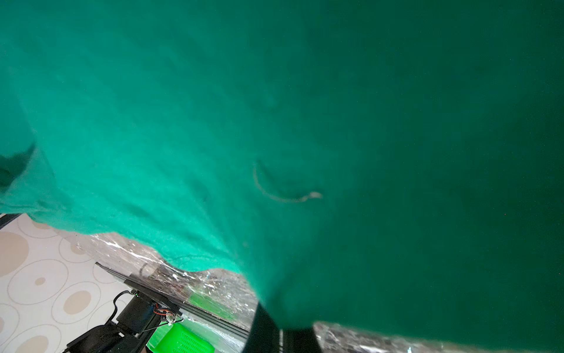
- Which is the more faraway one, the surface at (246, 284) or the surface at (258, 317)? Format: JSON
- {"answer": "surface at (246, 284)"}
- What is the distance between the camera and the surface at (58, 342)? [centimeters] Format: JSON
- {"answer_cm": 55.1}
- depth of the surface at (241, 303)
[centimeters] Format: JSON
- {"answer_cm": 16.6}
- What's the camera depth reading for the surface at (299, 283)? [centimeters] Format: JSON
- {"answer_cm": 10.4}
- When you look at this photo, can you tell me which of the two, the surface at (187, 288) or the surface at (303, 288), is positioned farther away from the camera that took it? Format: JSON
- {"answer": "surface at (187, 288)"}
